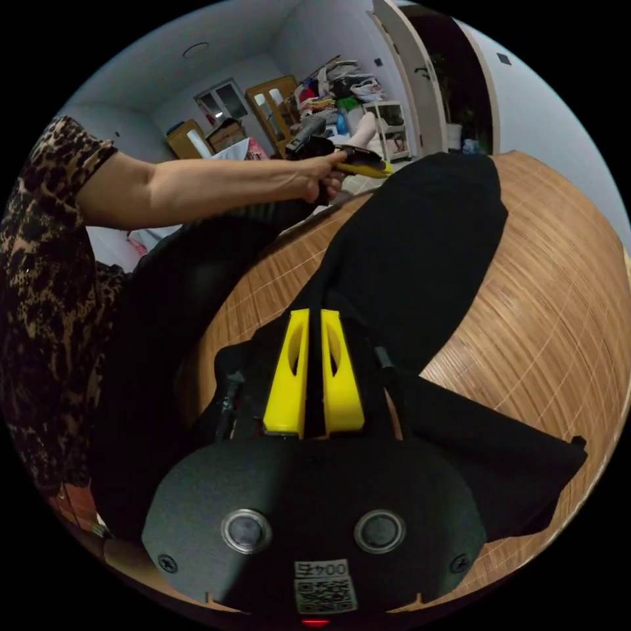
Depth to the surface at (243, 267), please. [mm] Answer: Approximately 412 mm
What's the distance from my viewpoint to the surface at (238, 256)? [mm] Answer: Approximately 385 mm
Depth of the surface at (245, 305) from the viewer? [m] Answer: Approximately 0.353 m
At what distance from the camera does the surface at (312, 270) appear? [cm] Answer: Approximately 33.0 cm
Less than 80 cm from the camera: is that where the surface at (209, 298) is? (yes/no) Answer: Yes
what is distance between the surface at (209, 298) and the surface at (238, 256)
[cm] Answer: Approximately 11.7 cm
